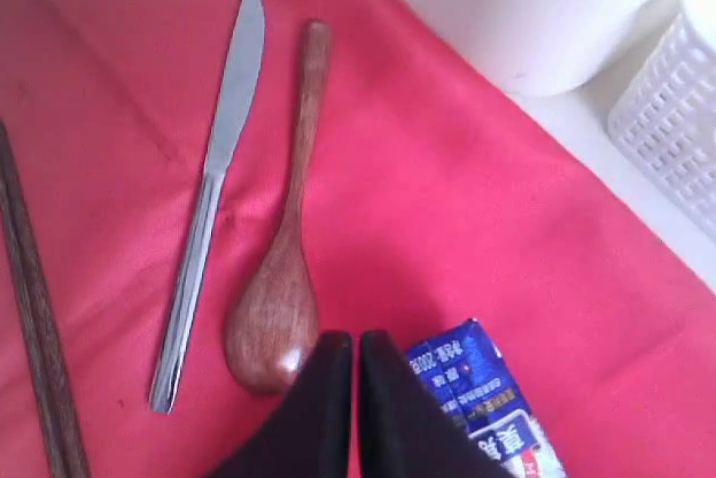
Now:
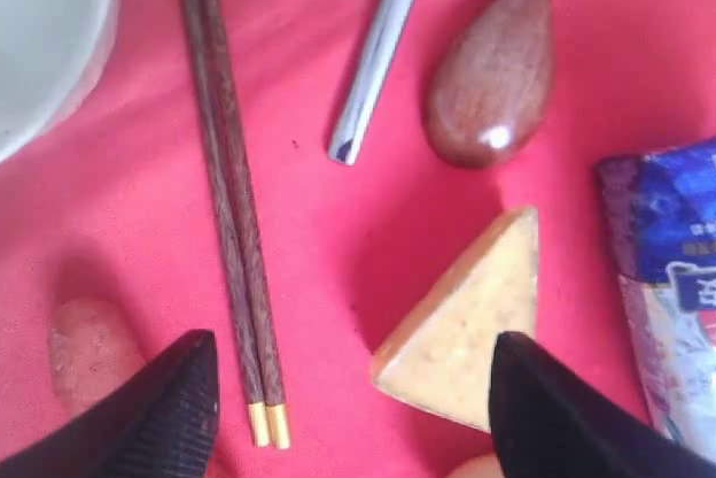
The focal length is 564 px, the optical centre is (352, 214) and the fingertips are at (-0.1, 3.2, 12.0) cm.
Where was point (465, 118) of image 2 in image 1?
[253, 355]
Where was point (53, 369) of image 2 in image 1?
out of view
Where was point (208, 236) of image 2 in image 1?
out of view
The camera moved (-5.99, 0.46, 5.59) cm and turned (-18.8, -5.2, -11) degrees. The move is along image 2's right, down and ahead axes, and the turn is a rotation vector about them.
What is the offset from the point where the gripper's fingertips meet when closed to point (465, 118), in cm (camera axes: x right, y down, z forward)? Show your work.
In image 1: (253, 355)
Lens distortion: small
With the camera's turn undone = (253, 355) rotated by (18.8, 5.2, 11) degrees = (300, 152)
Shift in x = 300 - 465 = -165 px
Pixels from centre = 300 - 352 = -52 px
Depth = (focal length · move right - pixels from centre · move ahead) / shift = (564 · (-5.99) - (-52) · 5.59) / (-165) = (-3378.36 - (-290.68)) / (-165) = -3087.68 / (-165) = 18.7 cm
Right of the camera = (x - centre x) · depth / focal length = (465 - 352) · 18.7 / 564 = 3.7 cm
Down from the camera = (y - centre y) · depth / focal length = (118 - 214) · 18.7 / 564 = -3.2 cm
From the fingertips = (right, down, depth) - fingertips = (3.7, -3.2, 18.7) - (-0.1, 3.2, 12.0) = (3.8, -6.4, 6.7) cm
Between the fingers? no
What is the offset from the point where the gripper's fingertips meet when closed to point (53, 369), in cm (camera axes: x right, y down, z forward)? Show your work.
In image 1: out of view, so can't triangulate
Estimated depth ≈ 18.6 cm
Right of the camera ≈ -9.7 cm
Down from the camera ≈ 5.1 cm
From the fingertips = (right, down, depth) - fingertips = (-9.7, 5.1, 18.6) - (-0.1, 3.2, 12.0) = (-9.6, 1.9, 6.6) cm
Between the fingers? no
